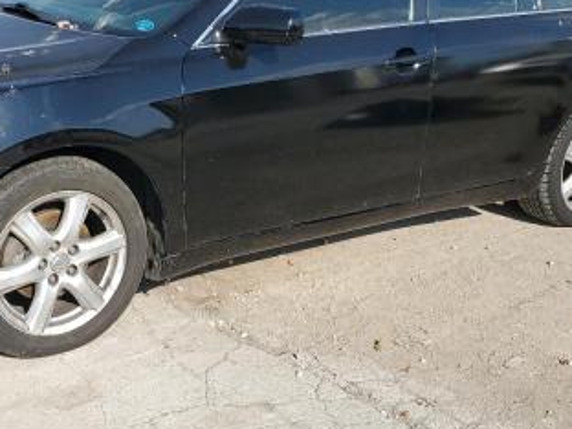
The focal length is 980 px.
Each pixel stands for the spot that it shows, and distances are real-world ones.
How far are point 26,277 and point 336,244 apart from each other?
188 cm

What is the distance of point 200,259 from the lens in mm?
3922

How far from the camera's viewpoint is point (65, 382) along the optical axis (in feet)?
11.2

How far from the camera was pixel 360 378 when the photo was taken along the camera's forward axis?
3.65m

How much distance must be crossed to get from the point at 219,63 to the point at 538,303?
5.84 ft

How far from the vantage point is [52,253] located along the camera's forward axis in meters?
3.47

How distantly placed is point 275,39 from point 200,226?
0.79 metres

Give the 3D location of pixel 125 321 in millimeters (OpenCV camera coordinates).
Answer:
(-640, 428, 3912)

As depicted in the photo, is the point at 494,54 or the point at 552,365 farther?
the point at 494,54

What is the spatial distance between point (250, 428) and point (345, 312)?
1.00 m

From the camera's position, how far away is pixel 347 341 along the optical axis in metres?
3.91

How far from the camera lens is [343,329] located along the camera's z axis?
4.01m

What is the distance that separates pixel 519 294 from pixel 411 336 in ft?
2.43

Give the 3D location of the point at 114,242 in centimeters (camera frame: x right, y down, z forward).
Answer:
(-64, 11, 362)

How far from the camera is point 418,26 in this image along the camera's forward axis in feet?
14.4

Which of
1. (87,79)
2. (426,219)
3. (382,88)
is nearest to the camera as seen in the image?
(87,79)

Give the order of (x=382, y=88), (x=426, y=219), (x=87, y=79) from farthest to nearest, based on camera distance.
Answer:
(x=426, y=219) → (x=382, y=88) → (x=87, y=79)

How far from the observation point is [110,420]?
322cm

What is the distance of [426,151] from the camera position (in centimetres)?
449

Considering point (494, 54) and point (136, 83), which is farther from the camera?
point (494, 54)

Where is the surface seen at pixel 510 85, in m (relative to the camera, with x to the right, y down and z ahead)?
(1.05, -0.61, 4.73)

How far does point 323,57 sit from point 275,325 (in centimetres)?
110
